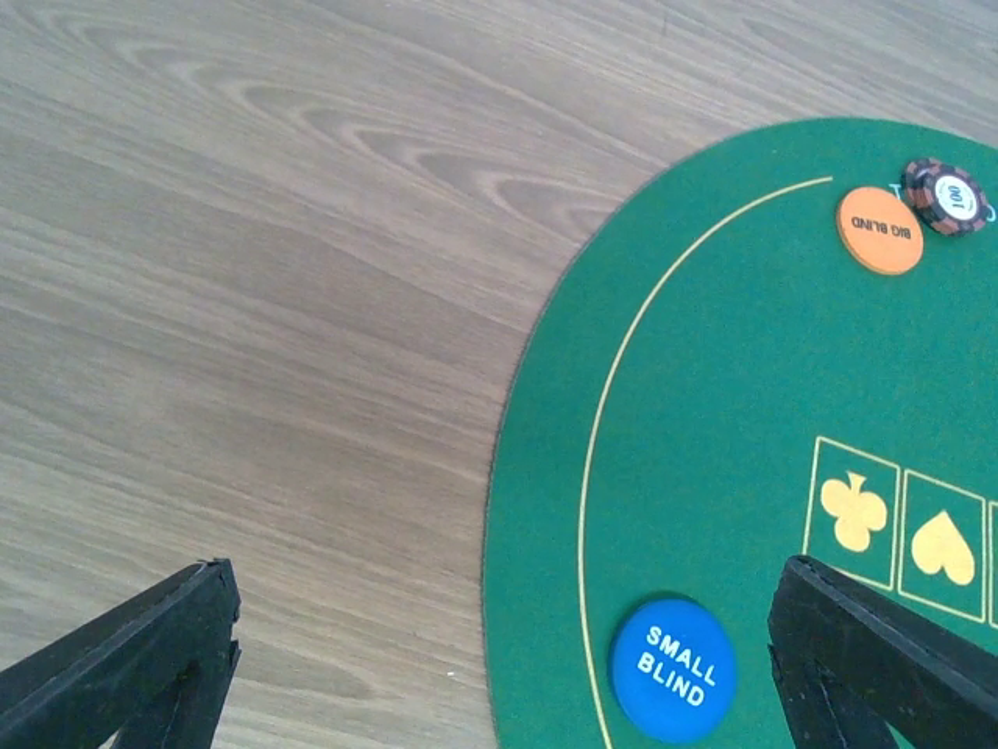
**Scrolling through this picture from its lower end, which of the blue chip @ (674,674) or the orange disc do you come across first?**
the blue chip

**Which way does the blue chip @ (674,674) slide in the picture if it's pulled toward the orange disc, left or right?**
right

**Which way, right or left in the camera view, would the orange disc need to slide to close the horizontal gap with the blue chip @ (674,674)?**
left

